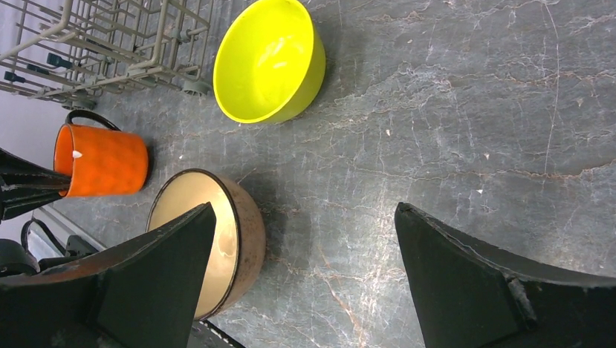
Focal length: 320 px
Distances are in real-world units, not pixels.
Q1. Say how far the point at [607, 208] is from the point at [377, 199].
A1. Around 13.5 cm.

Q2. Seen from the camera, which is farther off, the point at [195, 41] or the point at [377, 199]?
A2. The point at [195, 41].

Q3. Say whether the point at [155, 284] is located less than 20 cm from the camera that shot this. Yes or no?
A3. Yes.

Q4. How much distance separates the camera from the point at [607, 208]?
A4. Around 17.8 cm.

